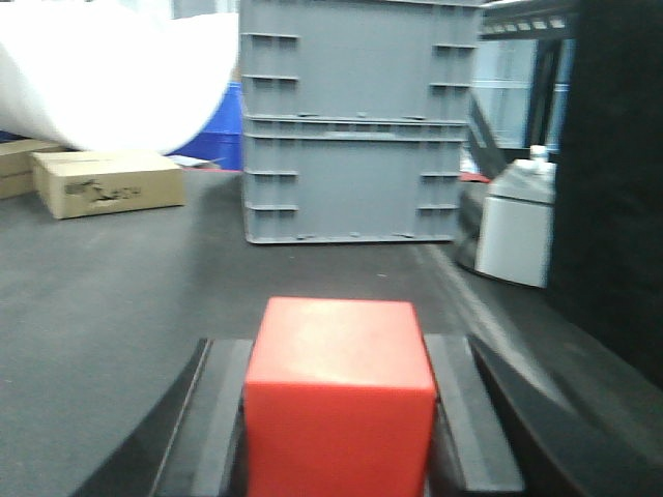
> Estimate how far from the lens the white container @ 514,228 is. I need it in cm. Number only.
75.8
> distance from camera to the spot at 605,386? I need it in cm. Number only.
55.9
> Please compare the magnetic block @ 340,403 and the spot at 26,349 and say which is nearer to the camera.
magnetic block @ 340,403
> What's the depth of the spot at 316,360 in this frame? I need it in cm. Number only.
9.7
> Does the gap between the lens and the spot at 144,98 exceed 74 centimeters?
yes
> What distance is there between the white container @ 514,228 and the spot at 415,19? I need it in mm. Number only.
361
